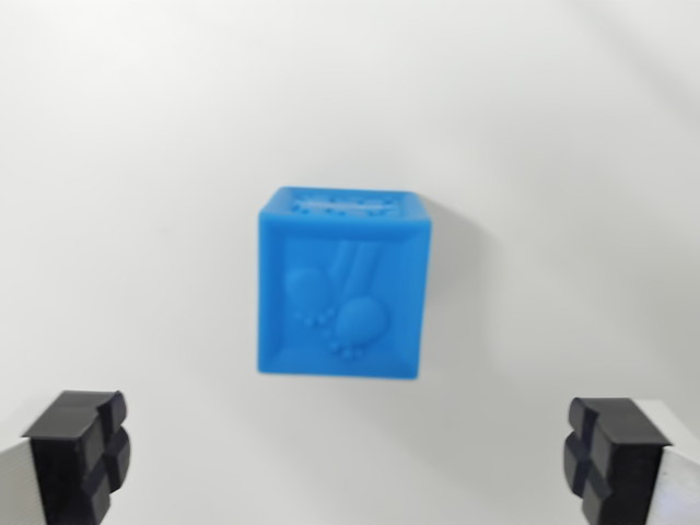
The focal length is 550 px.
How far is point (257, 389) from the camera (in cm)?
23.9
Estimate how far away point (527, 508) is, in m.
0.257
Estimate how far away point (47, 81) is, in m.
0.204
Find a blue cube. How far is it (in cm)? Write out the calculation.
Position in the image: (343, 252)
Opposite edges: (259, 278), (425, 286)
Apparent size = √((425 − 259)² + (286 − 278)²) = 166 px
Physical size ≈ 5.3 cm
Depth = focal length × physical size ÷ apparent size = 550 × 5.3 ÷ 166 = 17.6 cm
